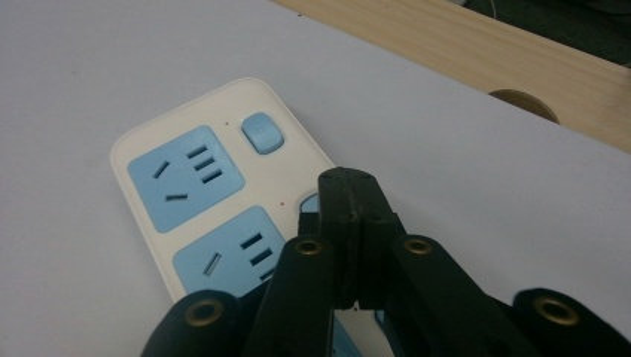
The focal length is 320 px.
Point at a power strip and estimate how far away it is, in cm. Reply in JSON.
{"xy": [219, 165], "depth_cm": 12.1}
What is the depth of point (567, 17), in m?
1.28
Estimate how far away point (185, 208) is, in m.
0.11
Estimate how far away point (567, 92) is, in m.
0.21
